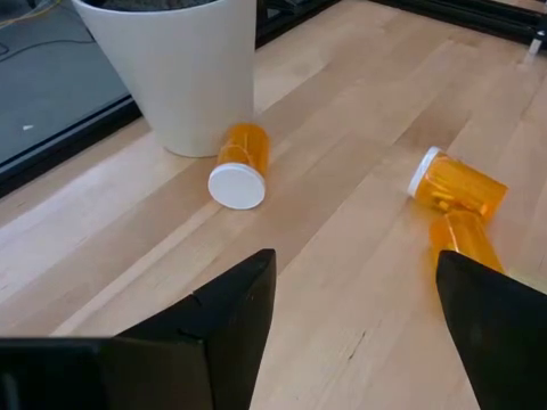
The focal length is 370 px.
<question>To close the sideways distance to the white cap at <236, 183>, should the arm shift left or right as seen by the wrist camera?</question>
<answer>Left.</answer>
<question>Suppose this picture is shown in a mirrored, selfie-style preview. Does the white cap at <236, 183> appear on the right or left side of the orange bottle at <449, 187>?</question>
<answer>Right.</answer>
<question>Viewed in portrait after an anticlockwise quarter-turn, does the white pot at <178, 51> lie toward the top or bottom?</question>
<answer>Bottom.</answer>
